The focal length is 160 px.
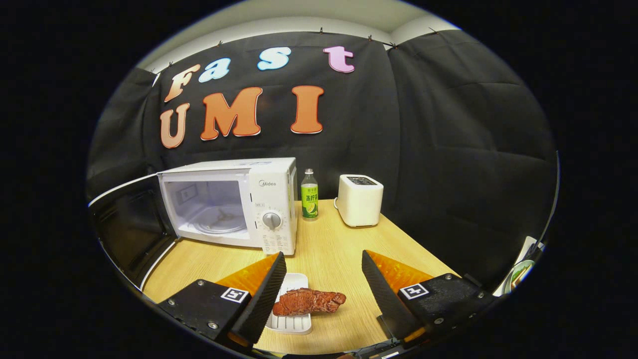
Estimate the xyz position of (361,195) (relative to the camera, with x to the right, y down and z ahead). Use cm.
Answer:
(13.0, 4.6, 50.2)

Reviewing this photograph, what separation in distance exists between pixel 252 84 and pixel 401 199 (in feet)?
3.871

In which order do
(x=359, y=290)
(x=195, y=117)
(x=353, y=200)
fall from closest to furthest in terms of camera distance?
(x=359, y=290) → (x=353, y=200) → (x=195, y=117)

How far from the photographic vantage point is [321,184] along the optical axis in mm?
892

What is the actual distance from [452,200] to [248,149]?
108.2cm

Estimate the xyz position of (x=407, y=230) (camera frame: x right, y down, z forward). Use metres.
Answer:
(0.523, 0.322, 0.817)

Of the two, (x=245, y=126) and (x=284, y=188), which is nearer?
(x=284, y=188)

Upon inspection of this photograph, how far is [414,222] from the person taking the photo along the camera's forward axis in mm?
778

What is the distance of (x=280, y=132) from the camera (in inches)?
31.46

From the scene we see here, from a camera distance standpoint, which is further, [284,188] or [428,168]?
[428,168]

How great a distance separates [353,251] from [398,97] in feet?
3.451

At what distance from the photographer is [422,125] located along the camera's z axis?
70.7 centimetres

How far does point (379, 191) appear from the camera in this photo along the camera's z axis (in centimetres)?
50.1

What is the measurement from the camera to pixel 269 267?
11.0 centimetres

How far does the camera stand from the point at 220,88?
641 millimetres

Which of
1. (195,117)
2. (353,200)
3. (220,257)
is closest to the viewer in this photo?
(220,257)

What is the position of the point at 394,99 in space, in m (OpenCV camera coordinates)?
(0.474, -0.609, 0.813)

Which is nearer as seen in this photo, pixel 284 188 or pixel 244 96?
pixel 284 188

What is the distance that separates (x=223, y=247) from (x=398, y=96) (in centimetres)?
125.8

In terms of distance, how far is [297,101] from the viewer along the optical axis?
76.6 cm

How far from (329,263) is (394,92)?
1103mm

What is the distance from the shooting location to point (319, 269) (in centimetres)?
32.2

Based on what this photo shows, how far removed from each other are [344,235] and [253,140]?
2.281ft
